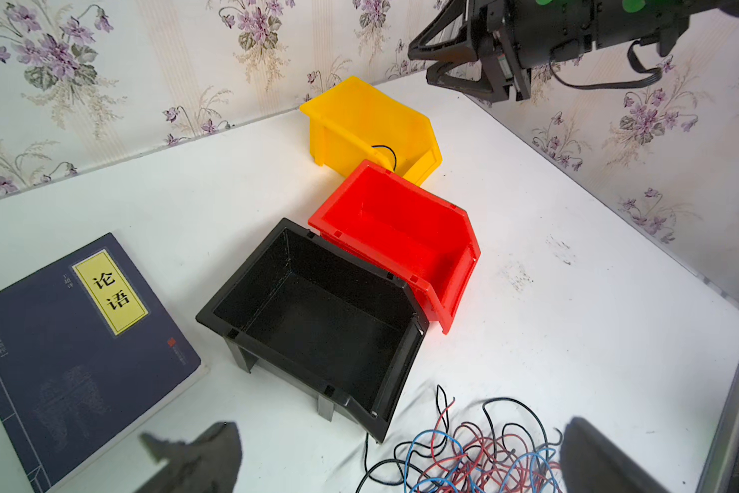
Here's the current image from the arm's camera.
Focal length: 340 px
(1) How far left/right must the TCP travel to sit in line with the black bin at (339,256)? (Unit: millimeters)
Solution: Left by 60 millimeters.
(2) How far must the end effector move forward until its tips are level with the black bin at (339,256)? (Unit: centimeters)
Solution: 22.6 centimeters.
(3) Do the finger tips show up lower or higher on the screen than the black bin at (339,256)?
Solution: Lower.
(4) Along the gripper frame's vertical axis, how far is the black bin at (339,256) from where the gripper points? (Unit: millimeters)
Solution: Down by 70 millimeters.
